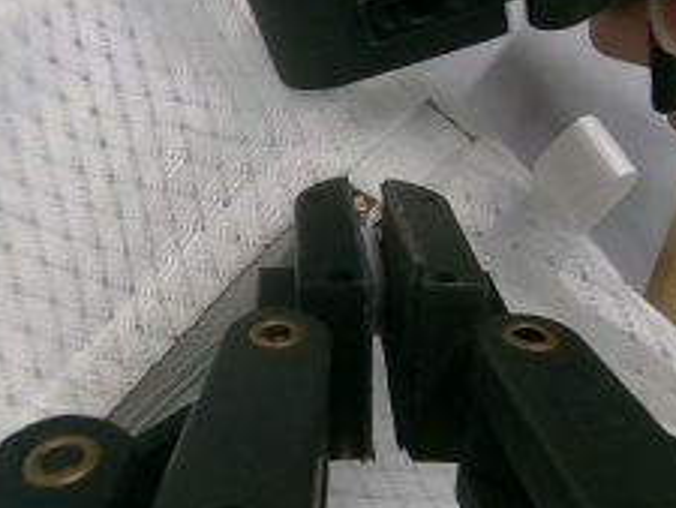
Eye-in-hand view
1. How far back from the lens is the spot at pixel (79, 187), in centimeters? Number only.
13.6
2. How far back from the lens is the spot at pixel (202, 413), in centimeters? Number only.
6.2
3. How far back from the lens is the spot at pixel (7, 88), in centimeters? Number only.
13.4
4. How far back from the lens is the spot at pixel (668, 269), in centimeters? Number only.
24.1
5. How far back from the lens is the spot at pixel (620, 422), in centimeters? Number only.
6.2
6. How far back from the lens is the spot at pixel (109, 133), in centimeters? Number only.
14.3
